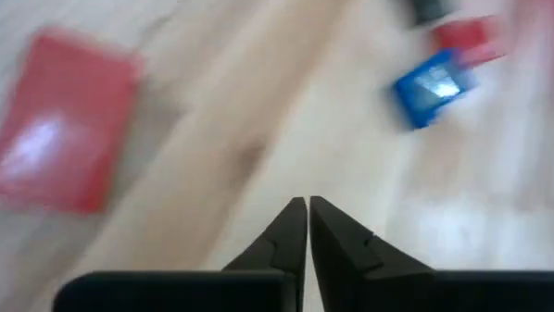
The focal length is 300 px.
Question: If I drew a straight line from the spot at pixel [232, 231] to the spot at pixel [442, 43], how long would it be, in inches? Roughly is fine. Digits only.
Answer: 8

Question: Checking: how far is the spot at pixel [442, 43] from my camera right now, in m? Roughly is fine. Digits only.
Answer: 0.22

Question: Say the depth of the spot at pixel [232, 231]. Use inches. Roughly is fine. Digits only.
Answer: 6

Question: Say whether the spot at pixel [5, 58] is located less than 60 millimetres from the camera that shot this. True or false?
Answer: False

